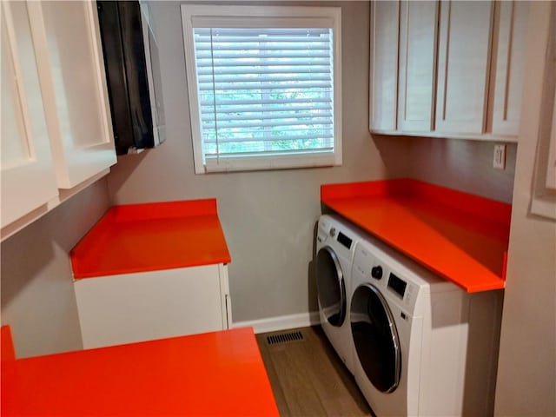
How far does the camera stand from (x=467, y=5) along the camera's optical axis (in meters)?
1.68

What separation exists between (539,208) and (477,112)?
603 millimetres

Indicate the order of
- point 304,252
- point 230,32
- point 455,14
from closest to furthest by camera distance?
1. point 455,14
2. point 230,32
3. point 304,252

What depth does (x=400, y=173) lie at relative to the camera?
114 inches

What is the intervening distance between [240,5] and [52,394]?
7.26 ft

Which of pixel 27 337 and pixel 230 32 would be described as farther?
pixel 230 32

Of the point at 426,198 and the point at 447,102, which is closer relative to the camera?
the point at 447,102

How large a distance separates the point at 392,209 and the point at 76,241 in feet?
5.71

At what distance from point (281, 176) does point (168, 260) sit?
3.65 feet

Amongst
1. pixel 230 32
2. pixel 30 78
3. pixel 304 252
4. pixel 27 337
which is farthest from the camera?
pixel 304 252

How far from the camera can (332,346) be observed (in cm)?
262

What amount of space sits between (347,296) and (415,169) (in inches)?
44.5

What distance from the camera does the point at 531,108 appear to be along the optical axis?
122 centimetres

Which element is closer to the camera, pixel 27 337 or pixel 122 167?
pixel 27 337

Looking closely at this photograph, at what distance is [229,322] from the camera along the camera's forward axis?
6.13 feet

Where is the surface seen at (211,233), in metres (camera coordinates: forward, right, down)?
(2.21, -0.36, 0.14)

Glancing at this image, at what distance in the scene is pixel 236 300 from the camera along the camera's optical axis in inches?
111

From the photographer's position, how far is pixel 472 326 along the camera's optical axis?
1.63 meters

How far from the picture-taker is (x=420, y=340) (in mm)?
1594

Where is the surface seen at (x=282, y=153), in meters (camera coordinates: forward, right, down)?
(2.65, 0.03, -0.36)

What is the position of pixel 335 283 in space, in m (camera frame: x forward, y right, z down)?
(2.42, 0.35, 0.45)

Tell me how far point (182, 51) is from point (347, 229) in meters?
1.43

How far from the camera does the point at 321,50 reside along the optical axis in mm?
2574
